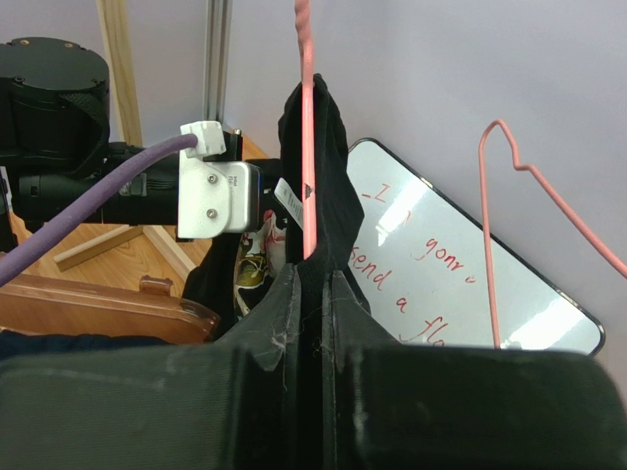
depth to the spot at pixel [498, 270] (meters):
0.550
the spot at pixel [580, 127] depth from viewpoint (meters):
0.439
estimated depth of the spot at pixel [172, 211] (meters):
0.311
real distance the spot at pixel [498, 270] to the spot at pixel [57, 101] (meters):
0.514
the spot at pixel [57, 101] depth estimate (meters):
0.231
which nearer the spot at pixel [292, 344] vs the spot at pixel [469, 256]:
spot at pixel [292, 344]
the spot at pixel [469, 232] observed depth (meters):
0.570
